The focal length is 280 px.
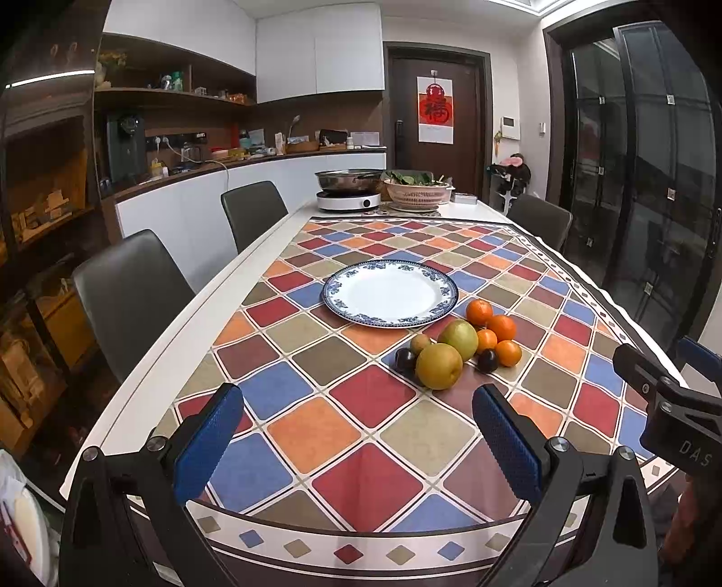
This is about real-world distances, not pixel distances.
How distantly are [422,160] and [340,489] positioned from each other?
2.673 meters

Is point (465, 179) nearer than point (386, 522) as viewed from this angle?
No

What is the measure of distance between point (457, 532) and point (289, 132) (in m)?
2.630

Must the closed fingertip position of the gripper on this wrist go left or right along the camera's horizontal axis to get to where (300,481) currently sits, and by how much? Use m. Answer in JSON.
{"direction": "left", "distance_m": 0.048}

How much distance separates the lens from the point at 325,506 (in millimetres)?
179

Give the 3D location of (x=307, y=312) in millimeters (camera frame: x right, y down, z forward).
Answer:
(-79, 8, 423)

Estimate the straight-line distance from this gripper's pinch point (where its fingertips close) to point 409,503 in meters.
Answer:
0.137

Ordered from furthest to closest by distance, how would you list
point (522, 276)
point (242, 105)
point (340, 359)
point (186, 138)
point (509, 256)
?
point (242, 105)
point (186, 138)
point (509, 256)
point (522, 276)
point (340, 359)

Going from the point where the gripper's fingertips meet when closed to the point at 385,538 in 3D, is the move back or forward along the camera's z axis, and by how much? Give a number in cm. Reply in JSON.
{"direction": "forward", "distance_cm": 2.3}

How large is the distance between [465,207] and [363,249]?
2.347 ft

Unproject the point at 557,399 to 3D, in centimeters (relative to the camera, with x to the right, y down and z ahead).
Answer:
(23.1, 10.6, 24.6)

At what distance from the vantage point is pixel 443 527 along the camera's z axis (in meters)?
0.156

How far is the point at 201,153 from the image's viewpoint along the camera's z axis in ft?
4.648

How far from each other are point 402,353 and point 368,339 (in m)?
0.069

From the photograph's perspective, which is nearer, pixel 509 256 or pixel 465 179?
pixel 509 256

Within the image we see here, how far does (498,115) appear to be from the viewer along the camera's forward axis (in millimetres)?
1819

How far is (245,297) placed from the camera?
469mm

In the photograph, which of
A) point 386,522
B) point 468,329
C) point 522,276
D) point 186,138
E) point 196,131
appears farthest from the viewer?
point 196,131

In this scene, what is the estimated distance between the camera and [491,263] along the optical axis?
569 mm

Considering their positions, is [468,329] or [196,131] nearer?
[468,329]

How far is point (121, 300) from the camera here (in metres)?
0.585

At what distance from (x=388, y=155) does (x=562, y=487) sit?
2442 millimetres

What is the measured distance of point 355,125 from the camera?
200.5cm

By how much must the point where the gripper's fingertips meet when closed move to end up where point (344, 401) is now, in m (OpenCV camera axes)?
(-0.013, 0.063, 0.145)

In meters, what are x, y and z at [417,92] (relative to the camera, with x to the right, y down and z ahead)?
(0.543, -1.970, 1.950)

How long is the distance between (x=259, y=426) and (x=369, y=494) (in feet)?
0.417

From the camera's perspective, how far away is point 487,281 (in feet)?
1.621
